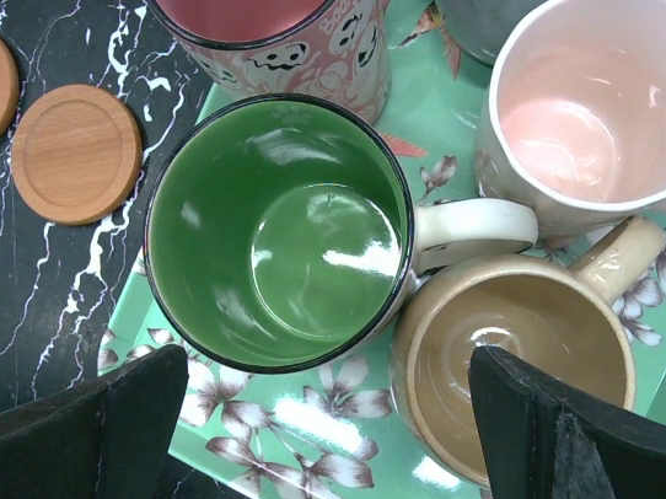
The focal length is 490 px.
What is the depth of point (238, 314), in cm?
23.4
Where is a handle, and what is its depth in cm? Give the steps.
Pixel: (613, 264)
Opposite edges: (604, 237), (640, 275)
Size in the image = sqrt((640 - 604)**2 + (275 - 237)**2) = 52 px
Physical size ~ 2.1 cm
Distance = focal length * physical size / size in the image = 490 * 2.1 / 52 = 19.8 cm
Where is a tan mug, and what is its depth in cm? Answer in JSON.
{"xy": [542, 310], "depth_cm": 21.8}
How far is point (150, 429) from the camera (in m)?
0.119
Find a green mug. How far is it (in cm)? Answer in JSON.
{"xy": [288, 242], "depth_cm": 27.5}
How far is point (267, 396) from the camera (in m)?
0.285
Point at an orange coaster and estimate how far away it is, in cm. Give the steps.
Pixel: (78, 146)
Opposite edges: (76, 85), (76, 224)
Size in the image = 224 - 85 = 139 px
Physical size ~ 8.9 cm
Distance = focal length * physical size / size in the image = 490 * 8.9 / 139 = 31.4 cm
